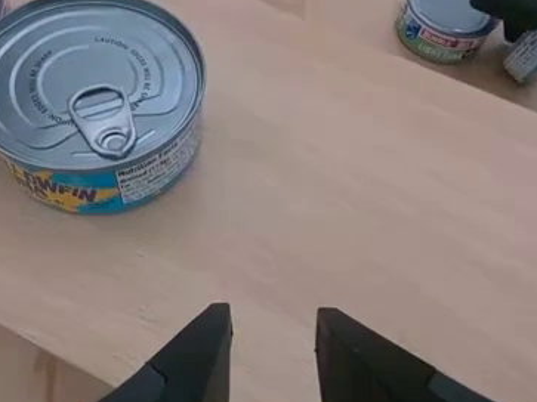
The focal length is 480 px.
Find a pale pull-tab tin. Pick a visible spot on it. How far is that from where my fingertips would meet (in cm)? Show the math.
Where the fingertips would meet: at (280, 323), depth ≈ 10.9 cm
Pale pull-tab tin: at (107, 129), depth ≈ 16.2 cm
Forward = object depth - fingertip depth = 16.2 - 10.9 = 5.3 cm
Right of the fingertips ≈ -5.4 cm
Down from the fingertips ≈ -5.7 cm
Straight-line distance = √(forward² + right² + down²) = √(5.3² + (-5.4)² + (-5.7)²) = 9.5 cm
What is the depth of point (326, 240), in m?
0.183
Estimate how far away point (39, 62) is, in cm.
17.1
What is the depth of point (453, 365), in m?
0.166
